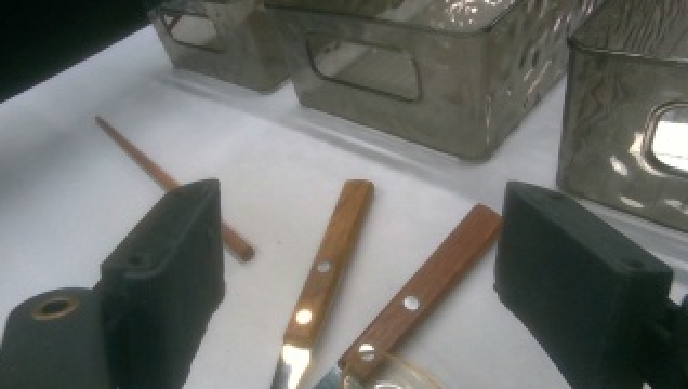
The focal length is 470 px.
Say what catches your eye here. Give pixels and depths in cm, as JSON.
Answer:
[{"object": "wooden-handled knife", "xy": [325, 269], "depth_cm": 21.2}]

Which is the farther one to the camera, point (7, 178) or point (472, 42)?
point (7, 178)

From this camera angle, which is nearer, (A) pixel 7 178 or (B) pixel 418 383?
(B) pixel 418 383

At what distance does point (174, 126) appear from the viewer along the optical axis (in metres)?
0.360

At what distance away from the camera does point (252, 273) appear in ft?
0.769

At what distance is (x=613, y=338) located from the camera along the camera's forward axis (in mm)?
72

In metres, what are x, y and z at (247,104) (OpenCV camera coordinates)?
(-0.075, -0.070, 0.360)

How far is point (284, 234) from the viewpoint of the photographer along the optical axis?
0.817 ft

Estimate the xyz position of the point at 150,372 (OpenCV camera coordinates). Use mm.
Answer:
(-29, 27, 70)

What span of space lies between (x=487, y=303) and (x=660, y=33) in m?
0.207

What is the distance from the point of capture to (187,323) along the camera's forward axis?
7.8 centimetres

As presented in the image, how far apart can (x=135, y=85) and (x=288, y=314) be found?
32.1 centimetres

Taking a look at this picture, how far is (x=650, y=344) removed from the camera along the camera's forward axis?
0.071 metres

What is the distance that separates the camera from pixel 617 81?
174 mm

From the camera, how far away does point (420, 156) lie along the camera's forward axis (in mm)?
272

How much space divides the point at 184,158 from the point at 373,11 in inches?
7.33

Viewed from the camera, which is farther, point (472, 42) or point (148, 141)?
point (148, 141)

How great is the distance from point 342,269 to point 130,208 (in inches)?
6.24
